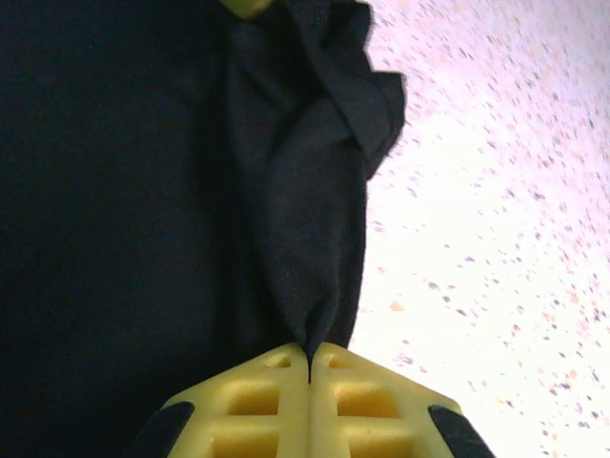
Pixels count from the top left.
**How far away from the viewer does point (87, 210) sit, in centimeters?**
10.8 centimeters

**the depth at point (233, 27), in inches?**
6.0 inches

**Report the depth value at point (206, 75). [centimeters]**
14.0 centimeters

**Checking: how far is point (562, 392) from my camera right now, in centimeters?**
12.4 centimeters

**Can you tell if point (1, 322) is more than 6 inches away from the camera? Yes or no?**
No

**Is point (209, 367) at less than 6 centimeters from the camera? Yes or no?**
No

